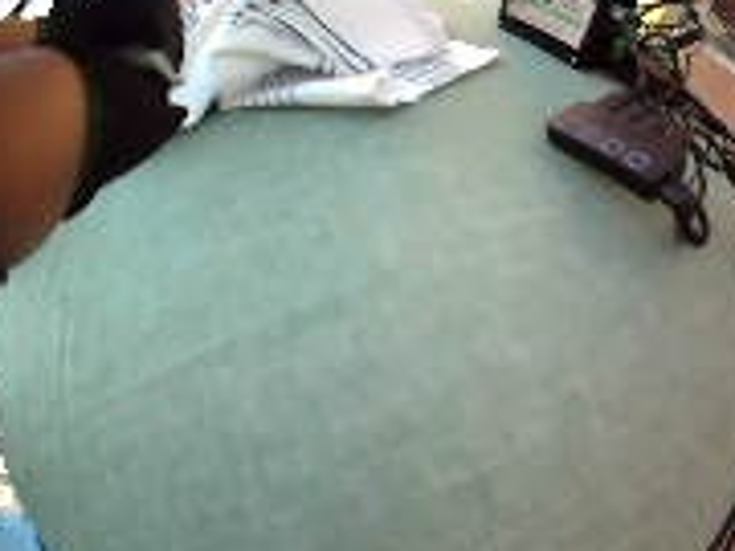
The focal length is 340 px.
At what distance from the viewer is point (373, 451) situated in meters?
0.118

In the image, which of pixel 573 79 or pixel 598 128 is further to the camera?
pixel 573 79

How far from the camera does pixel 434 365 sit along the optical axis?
0.130 meters

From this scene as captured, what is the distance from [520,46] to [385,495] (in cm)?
40.1

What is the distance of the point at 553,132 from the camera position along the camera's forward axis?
17.4 cm

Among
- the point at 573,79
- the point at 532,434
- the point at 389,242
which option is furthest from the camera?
the point at 573,79

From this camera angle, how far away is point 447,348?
132mm

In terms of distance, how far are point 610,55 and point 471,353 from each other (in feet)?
1.273

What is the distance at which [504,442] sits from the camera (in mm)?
110

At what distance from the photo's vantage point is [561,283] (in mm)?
133

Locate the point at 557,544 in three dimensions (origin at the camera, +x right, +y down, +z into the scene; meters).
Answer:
(0.069, 0.102, 0.084)

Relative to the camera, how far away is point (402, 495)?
0.356 feet

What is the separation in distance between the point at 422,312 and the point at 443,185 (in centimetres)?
7.4

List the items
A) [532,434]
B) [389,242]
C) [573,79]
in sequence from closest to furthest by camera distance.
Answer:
[532,434] → [389,242] → [573,79]

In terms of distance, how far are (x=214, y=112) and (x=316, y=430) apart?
281 mm

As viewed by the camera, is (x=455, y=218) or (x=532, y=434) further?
(x=455, y=218)

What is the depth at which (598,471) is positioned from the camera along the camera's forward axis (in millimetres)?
92

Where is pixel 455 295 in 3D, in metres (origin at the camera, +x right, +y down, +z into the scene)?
(0.038, 0.009, 0.142)

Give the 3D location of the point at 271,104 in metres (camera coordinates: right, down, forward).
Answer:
(-0.080, -0.138, 0.243)

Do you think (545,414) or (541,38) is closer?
(545,414)

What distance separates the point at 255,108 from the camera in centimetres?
25.7

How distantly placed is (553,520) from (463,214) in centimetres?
14.4

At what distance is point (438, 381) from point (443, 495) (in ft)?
0.151
